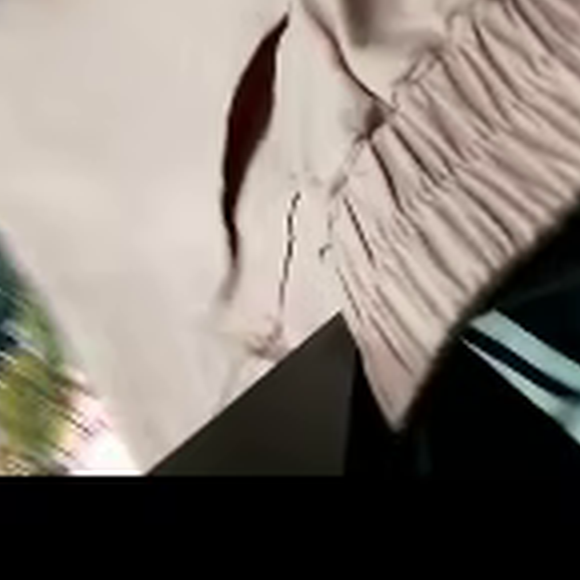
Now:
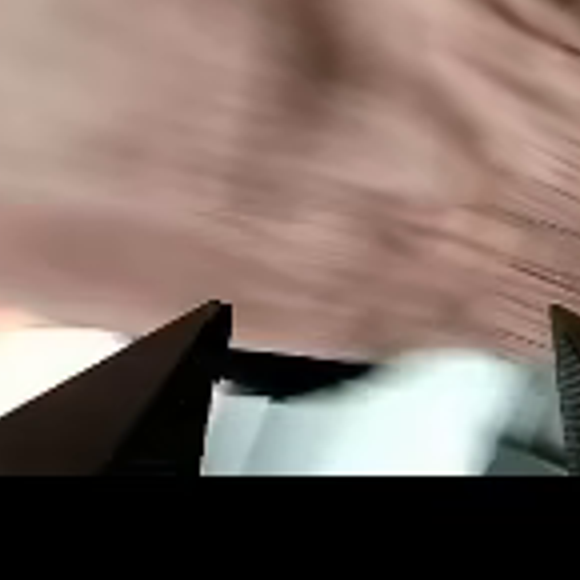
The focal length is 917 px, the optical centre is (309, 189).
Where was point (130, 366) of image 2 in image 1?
on the gripper
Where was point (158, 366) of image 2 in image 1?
on the gripper
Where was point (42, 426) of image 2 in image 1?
on the gripper
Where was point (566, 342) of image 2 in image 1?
on the gripper
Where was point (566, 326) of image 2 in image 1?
on the gripper
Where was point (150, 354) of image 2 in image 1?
on the gripper
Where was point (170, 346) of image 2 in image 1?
on the gripper
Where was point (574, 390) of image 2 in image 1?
on the gripper
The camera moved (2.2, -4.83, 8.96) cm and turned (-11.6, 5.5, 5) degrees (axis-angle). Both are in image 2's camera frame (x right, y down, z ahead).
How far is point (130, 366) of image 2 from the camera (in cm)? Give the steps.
Same point in image 1: it moves with the camera, so can't triangulate
Depth by eye ≈ 13.4 cm
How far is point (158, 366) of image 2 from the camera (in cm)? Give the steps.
Same point in image 1: it moves with the camera, so can't triangulate
Depth by eye ≈ 13.5 cm
